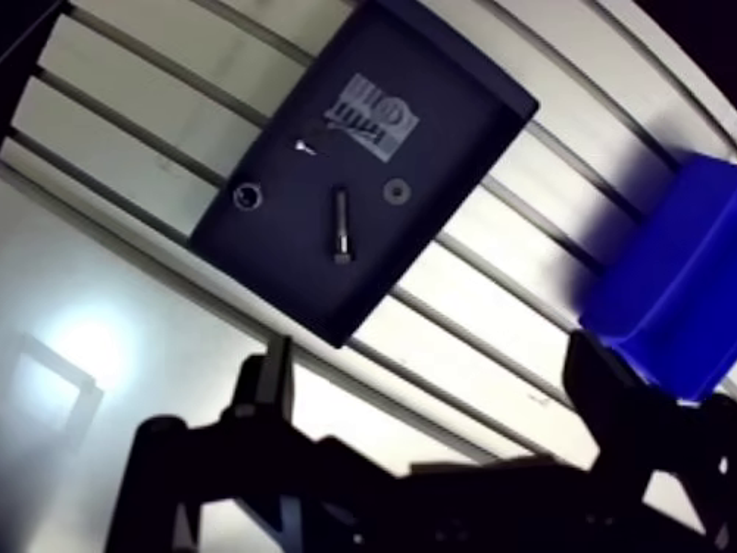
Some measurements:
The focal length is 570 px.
What depth does the camera see the nut at (244,196) at? Use centimeters. No need to be exact. Use a full sentence. Answer: The z-distance from the camera to the nut at (244,196) is 36 cm.
What distance is the black tray at (447,105) from the camera at? Use centimeters. No need to be exact. Use a full sentence. Answer: The distance between the lens and the black tray at (447,105) is 35 cm.
Quick one: depth of the washer at (399,190)? Use centimeters. No need to be exact. Use a full sentence. Answer: The washer at (399,190) sits 37 cm from the camera.
Please give distance of the nut at (244,196) from the white label at (371,113). Use centimeters. No need to be exact. Use a full sentence. Answer: The actual distance between the nut at (244,196) and the white label at (371,113) is close to 10 cm.
Is the white label at (371,113) more in the foreground than the blue bin at (698,281)? Answer: Yes
How far is the small screw at (305,146) from me, looking through this camera? Use centimeters. No need to be exact. Use a full sentence. Answer: Seen from the camera, the small screw at (305,146) lies at a depth of 35 cm.
If I drew a straight line from the black tray at (447,105) to the blue bin at (698,281), how long would it be? Use centimeters. No need to be exact. Use a full sentence. Answer: Taking depth into account, the black tray at (447,105) and the blue bin at (698,281) are 25 cm apart.
